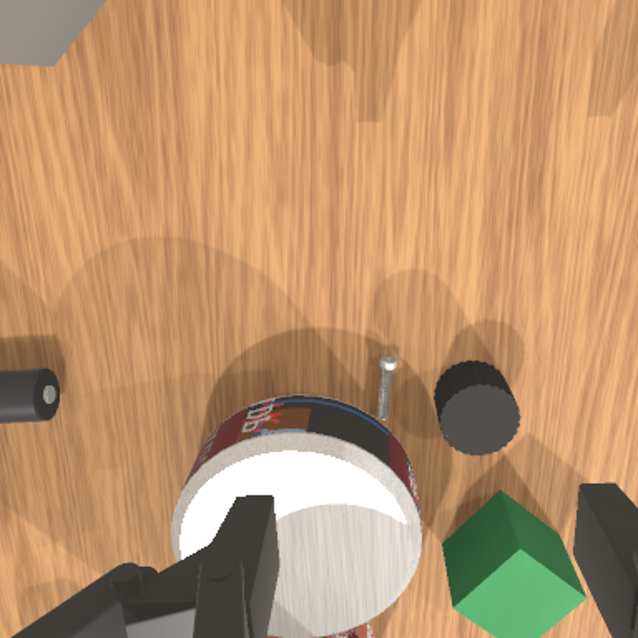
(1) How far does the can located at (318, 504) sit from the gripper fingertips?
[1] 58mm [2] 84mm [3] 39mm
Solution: [2] 84mm
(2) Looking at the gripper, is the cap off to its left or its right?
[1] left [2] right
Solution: [2] right
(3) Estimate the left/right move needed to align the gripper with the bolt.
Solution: 5mm left
